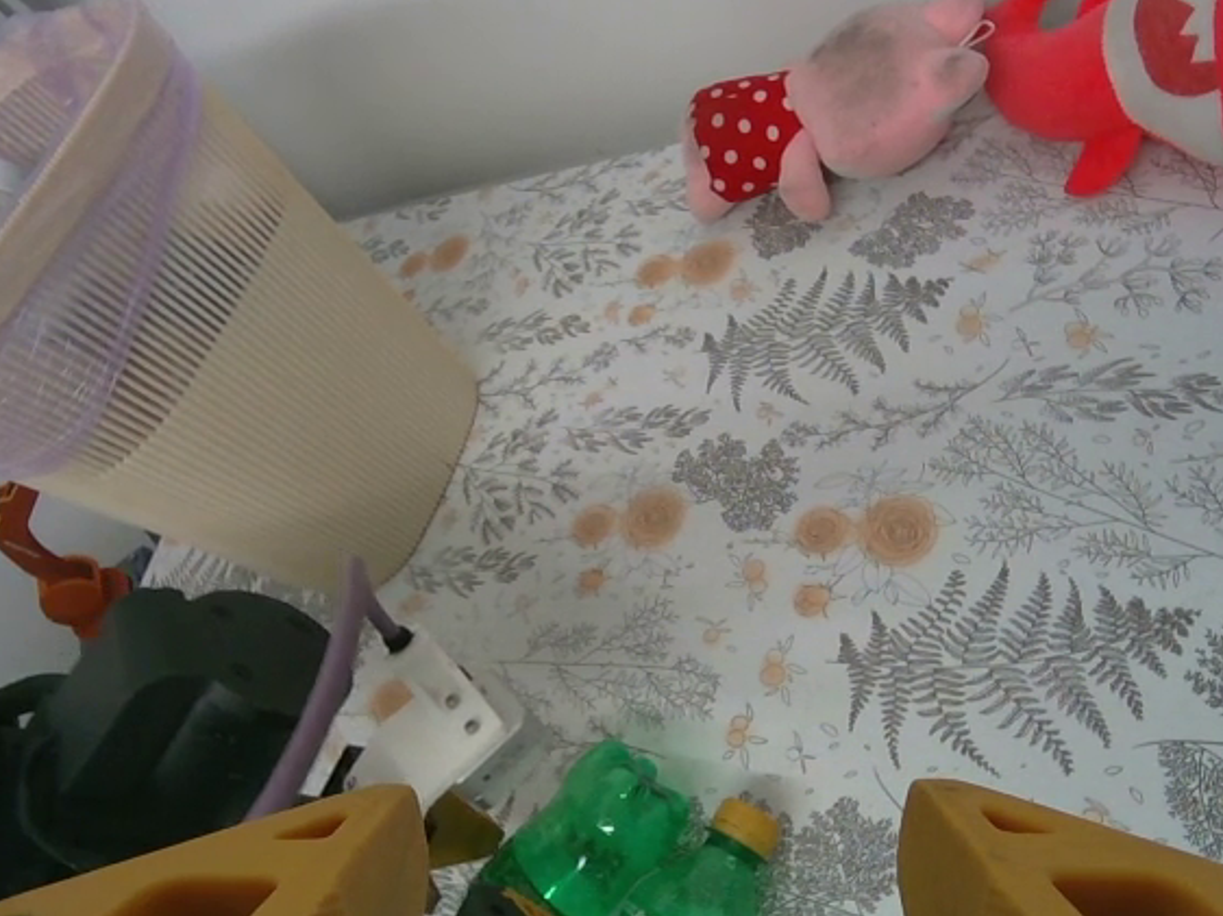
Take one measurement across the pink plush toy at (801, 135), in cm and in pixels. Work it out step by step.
Actual size ~ 19.3 cm
Edges: (688, 190), (976, 50)
Size in the image = sqrt((976 - 688)**2 + (190 - 50)**2) = 320 px
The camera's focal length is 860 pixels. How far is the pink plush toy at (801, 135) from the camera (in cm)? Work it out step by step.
Depth = focal length * actual size / size in the image = 860 * 19.3 / 320 = 51.9 cm
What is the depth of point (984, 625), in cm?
40.5
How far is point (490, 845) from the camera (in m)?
0.431
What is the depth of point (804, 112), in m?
0.531
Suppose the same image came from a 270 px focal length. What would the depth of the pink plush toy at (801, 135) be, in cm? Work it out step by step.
Depth = focal length * actual size / size in the image = 270 * 19.3 / 320 = 16.3 cm
